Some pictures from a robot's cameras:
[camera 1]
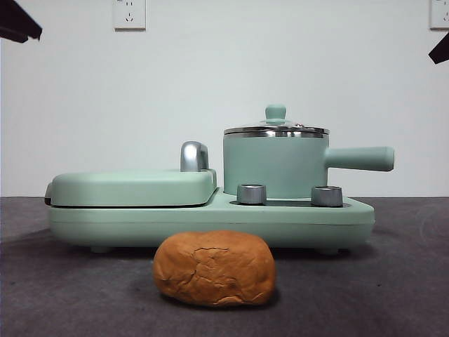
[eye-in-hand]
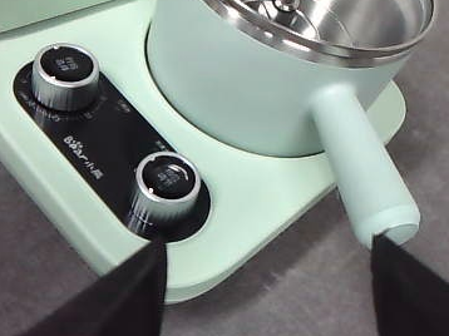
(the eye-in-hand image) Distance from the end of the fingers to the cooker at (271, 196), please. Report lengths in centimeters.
19.7cm away.
